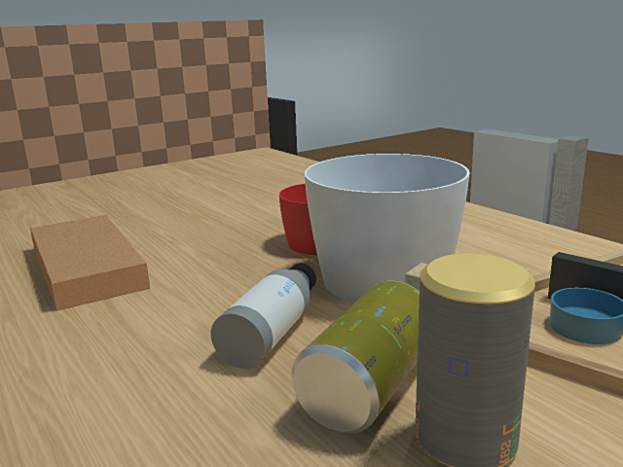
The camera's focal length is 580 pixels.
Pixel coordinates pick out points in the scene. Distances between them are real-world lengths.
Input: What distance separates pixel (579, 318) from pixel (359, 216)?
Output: 20.6 cm
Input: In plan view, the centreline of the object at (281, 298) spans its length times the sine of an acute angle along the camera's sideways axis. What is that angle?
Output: 23°
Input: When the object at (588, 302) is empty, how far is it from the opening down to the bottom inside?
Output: 1.8 cm
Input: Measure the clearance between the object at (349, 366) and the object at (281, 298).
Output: 4.9 cm
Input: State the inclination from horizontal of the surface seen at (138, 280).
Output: 90°
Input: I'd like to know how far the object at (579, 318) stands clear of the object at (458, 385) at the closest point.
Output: 14.0 cm
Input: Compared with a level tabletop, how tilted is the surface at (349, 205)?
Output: 87°
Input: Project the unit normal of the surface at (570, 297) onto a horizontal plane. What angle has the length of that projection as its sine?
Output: 89°
